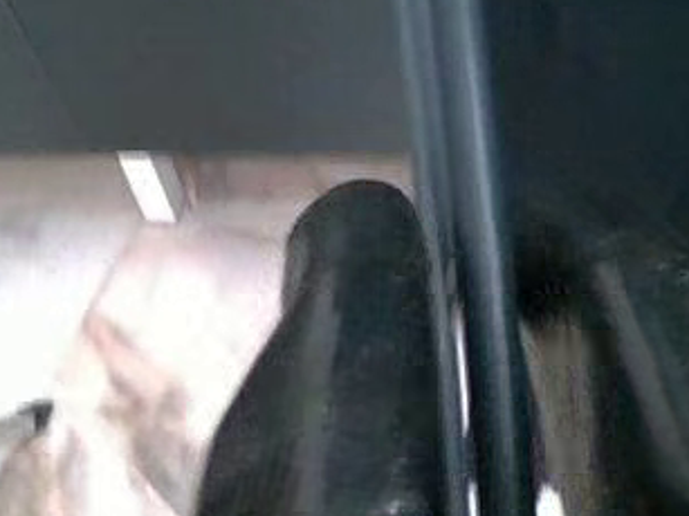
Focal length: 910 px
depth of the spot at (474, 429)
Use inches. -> 3.0
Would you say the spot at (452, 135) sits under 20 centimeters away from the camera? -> Yes
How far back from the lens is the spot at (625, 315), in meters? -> 0.071
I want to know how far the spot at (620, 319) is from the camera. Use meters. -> 0.071
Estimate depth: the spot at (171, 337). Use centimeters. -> 92.5
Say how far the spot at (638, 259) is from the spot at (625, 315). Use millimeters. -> 10
